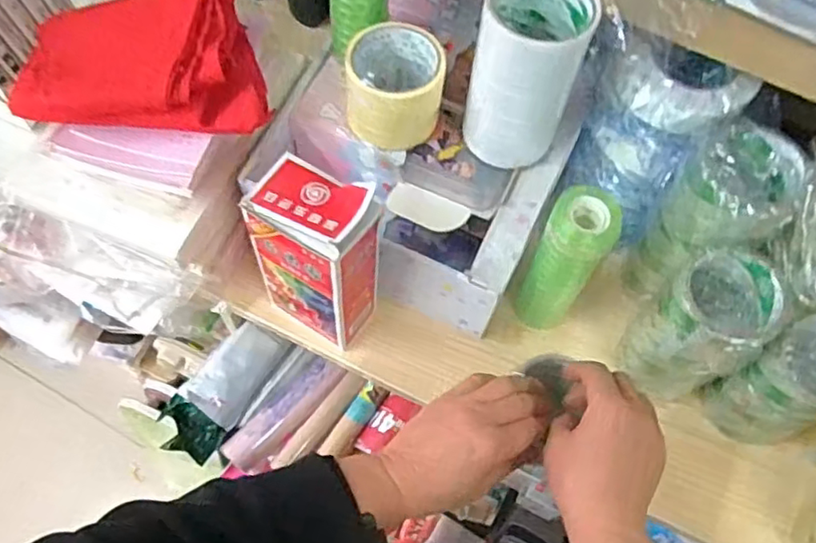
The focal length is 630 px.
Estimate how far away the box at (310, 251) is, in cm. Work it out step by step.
Endpoints: (286, 153), (343, 349)
True size ≈ 18.2 cm
Size in pixels = √((343 - 286)² + (349 - 153)²) = 204 px
Depth = focal length · true size / size in pixels = 630 · 18.2 / 204 = 56.2 cm
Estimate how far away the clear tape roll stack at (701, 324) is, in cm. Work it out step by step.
Endpoints: (639, 389), (771, 263)
True size ≈ 16.9 cm
Size in pixels = √((771 - 639)² + (389 - 263)²) = 182 px
Depth = focal length · true size / size in pixels = 630 · 16.9 / 182 = 58.5 cm
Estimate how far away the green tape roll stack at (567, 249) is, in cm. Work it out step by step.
Endpoints: (600, 189), (535, 328)
True size ≈ 14.5 cm
Size in pixels = √((600 - 535)² + (328 - 189)²) = 153 px
Depth = focal length · true size / size in pixels = 630 · 14.5 / 153 = 59.7 cm
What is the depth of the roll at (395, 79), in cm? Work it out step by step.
Endpoints: (394, 21), (394, 152)
True size ≈ 12.5 cm
Size in pixels = 152 - 21 = 131 px
Depth = focal length · true size / size in pixels = 630 · 12.5 / 131 = 60.1 cm
